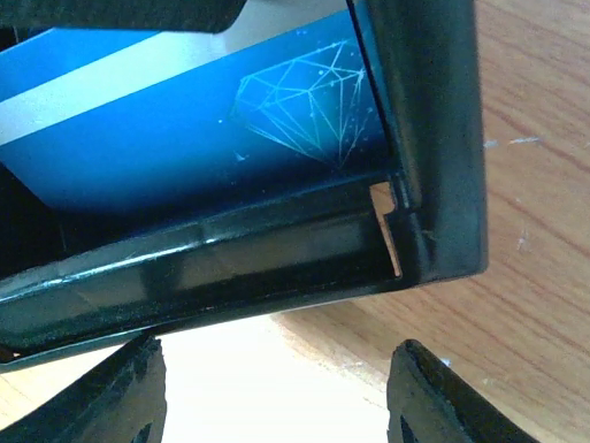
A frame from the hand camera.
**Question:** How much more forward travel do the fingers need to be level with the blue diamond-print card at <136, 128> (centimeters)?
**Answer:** 2

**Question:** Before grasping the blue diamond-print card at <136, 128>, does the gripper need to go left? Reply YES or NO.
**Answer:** YES

